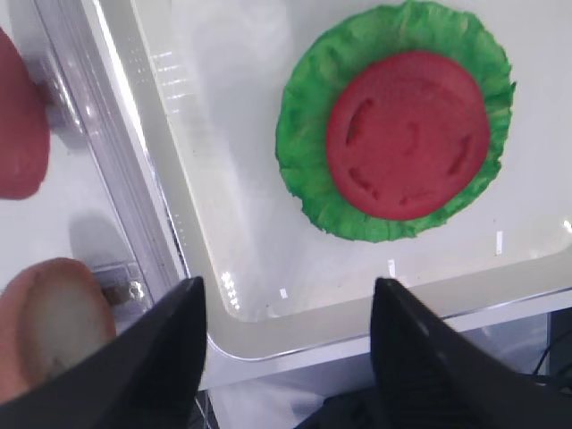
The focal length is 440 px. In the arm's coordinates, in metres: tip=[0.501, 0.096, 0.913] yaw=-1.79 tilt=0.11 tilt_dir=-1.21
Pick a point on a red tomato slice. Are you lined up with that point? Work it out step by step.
Red tomato slice: pixel (24, 129)
Going straight down, the gripper lands at: (264, 173)
Offset right in the picture ≈ -0.106 m
Offset up in the picture ≈ 0.032 m
Picture right, in the arm's axes = (cos(yaw), sin(yaw)) = (cos(-1.79), sin(-1.79)) = (-0.217, -0.976)
Picture up, in the arm's axes = (-sin(yaw), cos(yaw)) = (0.976, -0.217)
Move = offset right * picture right + offset up * picture up = -0.106 * (-0.217, -0.976) + 0.032 * (0.976, -0.217) = (0.054, 0.097) m
Target = tip + move = (0.501, 0.096) + (0.054, 0.097) = (0.555, 0.193) m
Length of the move = sqrt(0.054^2 + 0.097^2) = 0.111 m
Lined up (within 0.02 m)? 0.111 >= 0.02, so no
